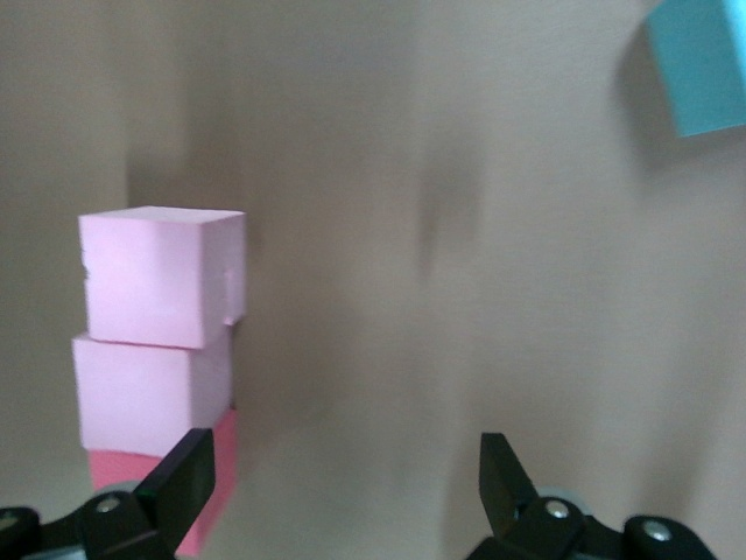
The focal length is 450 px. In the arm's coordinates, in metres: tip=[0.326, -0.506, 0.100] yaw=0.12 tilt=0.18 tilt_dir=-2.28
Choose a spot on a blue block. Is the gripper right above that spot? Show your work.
Blue block: pixel (697, 35)
Where the gripper would land: (382, 352)
Offset right in the image ≈ 0.134 m
Offset up in the image ≈ 0.153 m
Image right, in the arm's axes = (cos(yaw), sin(yaw)) = (cos(0.12), sin(0.12)) = (0.993, 0.120)
Image up, in the arm's axes = (-sin(yaw), cos(yaw)) = (-0.120, 0.993)
Move = offset right × image right + offset up × image up = 0.134 × (0.993, 0.120) + 0.153 × (-0.120, 0.993) = (0.115, 0.168) m
Target = tip + move = (0.326, -0.506) + (0.115, 0.168) = (0.441, -0.338) m
Distance to move = √(0.115² + 0.168²) = 0.204 m
Lined up (within 0.02 m)? 0.204 ≥ 0.02, so no
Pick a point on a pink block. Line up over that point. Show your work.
Pink block: pixel (164, 267)
Where the gripper would land: (382, 352)
Offset right in the image ≈ -0.095 m
Offset up in the image ≈ 0.062 m
Image right, in the arm's axes = (cos(yaw), sin(yaw)) = (cos(0.12), sin(0.12)) = (0.993, 0.120)
Image up, in the arm's axes = (-sin(yaw), cos(yaw)) = (-0.120, 0.993)
Move = offset right × image right + offset up × image up = -0.095 × (0.993, 0.120) + 0.062 × (-0.120, 0.993) = (-0.102, 0.050) m
Target = tip + move = (0.326, -0.506) + (-0.102, 0.050) = (0.224, -0.456) m
Distance to move = √((-0.102)² + 0.050²) = 0.114 m
Lined up already (within 0.02 m)? 0.114 ≥ 0.02, so no
